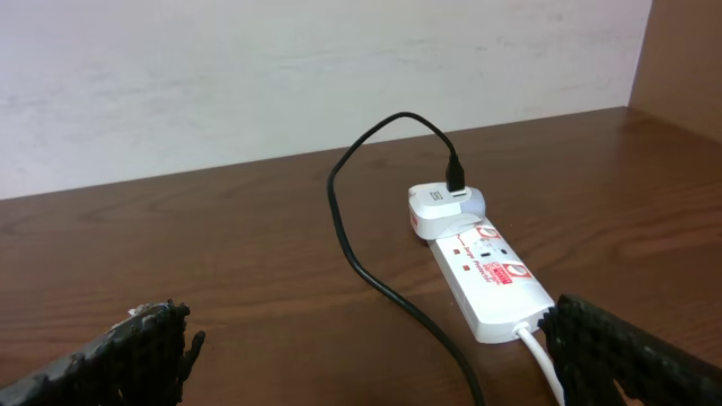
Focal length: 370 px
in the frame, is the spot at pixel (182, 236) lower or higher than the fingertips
higher

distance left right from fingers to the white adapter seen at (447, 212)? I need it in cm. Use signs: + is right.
8.1

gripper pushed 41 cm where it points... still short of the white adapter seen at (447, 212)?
nope

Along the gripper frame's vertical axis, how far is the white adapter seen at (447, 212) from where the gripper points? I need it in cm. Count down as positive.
7.8

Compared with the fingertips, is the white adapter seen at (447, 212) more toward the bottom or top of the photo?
top

